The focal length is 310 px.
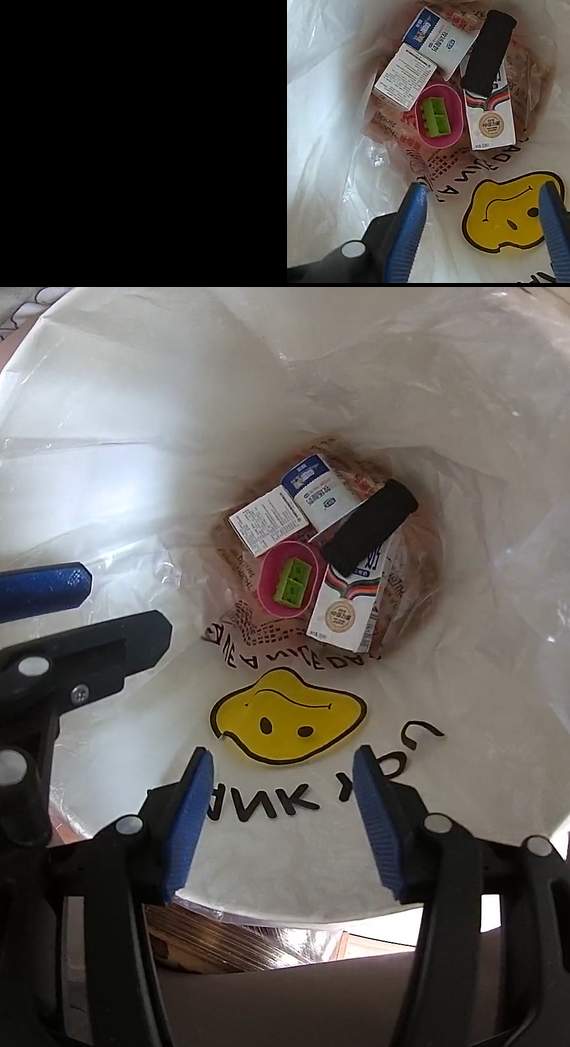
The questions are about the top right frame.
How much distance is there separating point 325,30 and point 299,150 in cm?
5.2

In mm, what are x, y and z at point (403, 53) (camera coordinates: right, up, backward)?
(-27, 87, -301)

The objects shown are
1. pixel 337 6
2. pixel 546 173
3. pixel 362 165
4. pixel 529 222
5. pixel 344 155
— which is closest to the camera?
pixel 337 6

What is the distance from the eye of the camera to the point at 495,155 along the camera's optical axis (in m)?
0.33

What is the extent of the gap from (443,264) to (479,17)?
0.24 m

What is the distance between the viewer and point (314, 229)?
123 millimetres

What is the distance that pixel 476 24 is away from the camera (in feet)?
0.98

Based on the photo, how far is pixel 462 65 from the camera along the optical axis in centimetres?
31.4

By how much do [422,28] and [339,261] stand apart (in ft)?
0.86

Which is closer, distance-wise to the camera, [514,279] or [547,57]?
[514,279]

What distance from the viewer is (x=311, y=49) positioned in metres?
0.12

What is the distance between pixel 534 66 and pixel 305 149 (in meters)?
0.27

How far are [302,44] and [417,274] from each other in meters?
0.14

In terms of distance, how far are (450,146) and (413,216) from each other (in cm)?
23.0

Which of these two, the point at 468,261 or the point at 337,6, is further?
the point at 468,261

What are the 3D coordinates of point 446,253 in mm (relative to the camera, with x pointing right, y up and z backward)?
(11, -85, -222)

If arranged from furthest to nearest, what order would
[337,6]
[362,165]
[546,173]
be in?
1. [546,173]
2. [362,165]
3. [337,6]

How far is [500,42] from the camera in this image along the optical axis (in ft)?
0.97

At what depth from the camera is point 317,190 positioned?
0.451ft

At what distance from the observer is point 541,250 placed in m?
0.21

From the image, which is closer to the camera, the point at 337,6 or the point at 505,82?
the point at 337,6

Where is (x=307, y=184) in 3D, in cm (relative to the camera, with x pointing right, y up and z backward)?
(-5.4, -1.9, -12.9)

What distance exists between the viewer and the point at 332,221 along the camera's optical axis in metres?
0.14
